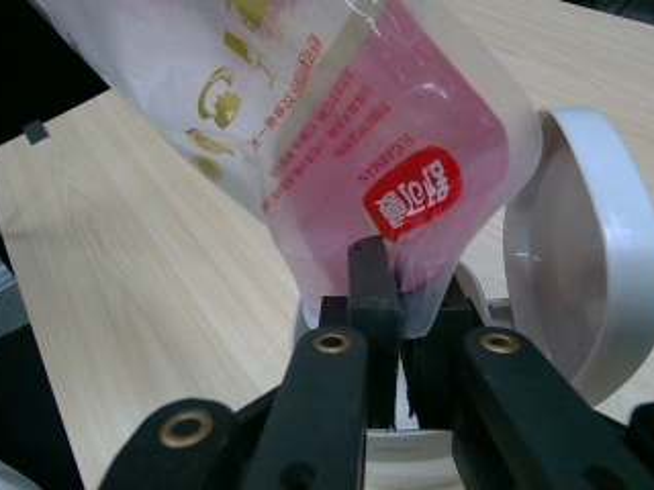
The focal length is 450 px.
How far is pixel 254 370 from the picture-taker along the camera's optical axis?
28.3 centimetres

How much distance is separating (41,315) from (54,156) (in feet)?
0.705

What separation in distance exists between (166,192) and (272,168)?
30.6cm

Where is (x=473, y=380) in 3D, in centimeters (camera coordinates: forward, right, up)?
(6.6, 2.2, -2.1)

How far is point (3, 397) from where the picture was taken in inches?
15.50

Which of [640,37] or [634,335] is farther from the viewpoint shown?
[640,37]

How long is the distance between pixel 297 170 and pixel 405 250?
4.4cm

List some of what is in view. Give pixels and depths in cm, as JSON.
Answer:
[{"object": "pouch", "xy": [330, 154], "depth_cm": 11.4}]

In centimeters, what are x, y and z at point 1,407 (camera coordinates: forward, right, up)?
(38.8, -27.3, -13.7)

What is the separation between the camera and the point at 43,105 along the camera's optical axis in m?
1.012

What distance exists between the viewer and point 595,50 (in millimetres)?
408

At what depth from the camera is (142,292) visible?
1.125 feet

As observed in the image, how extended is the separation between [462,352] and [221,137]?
0.111m

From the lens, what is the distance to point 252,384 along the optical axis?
0.277m

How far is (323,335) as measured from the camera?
0.073m

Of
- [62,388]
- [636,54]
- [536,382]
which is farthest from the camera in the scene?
[636,54]

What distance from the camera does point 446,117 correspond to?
0.089m

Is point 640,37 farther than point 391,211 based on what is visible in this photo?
Yes
